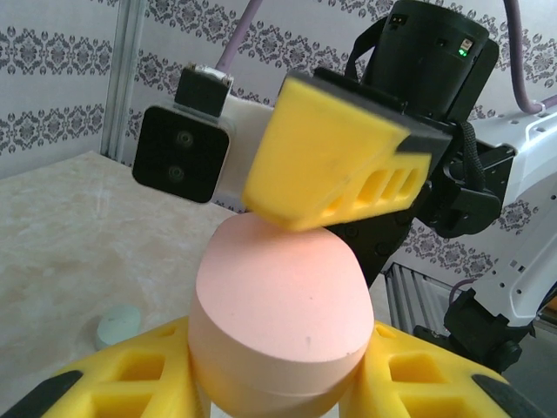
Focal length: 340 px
**Is the spot at <252, 235> less than 210 millimeters away from where the picture was taken? Write 1 for yes and 0 for no.**
1

**Estimate the distance from the camera to the case seen at <278, 305>.**
66 millimeters

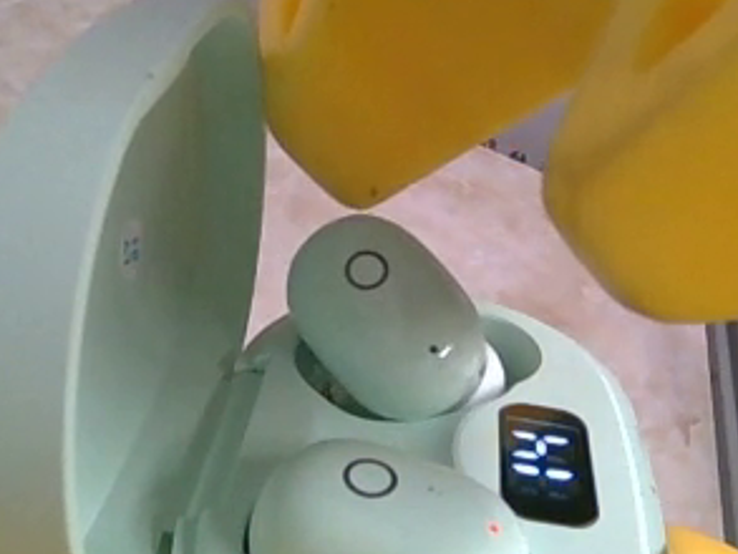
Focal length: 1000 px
**Is the hinged lid seen at <79, 303> less than 40 millimeters away from where the picture was taken? Write 1 for yes and 0 for no.**
0

**Estimate the distance from the camera to the small lit display seen at <547, 464>.**
90 millimeters

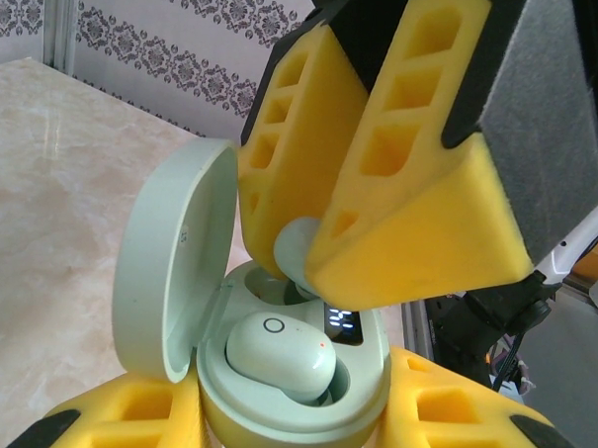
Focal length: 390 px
**Is the mint green charging case seen at <306, 429> less than 160 millimeters away from where the picture was taken? Write 1 for yes and 0 for no.**
1

**Estimate the distance from the camera to the mint green earbud seen at <295, 248>.**
87 millimeters

